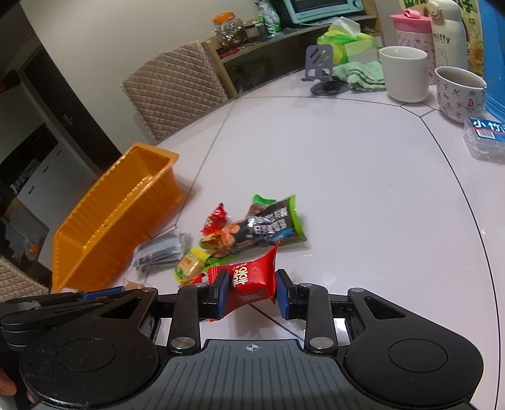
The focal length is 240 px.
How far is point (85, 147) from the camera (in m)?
2.447
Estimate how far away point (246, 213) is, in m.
0.281
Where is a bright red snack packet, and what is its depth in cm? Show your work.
Location: (216, 221)
Edges: (204, 235), (225, 211)
Span in the image = √((225 - 204)² + (235 - 211)²) = 32 px
True span ≈ 3.8 cm
Depth = focal length · true span / span in the image = 240 · 3.8 / 32 = 28.5 cm
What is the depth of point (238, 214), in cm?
28.6
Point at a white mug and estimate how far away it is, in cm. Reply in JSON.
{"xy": [404, 64], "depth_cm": 23.9}
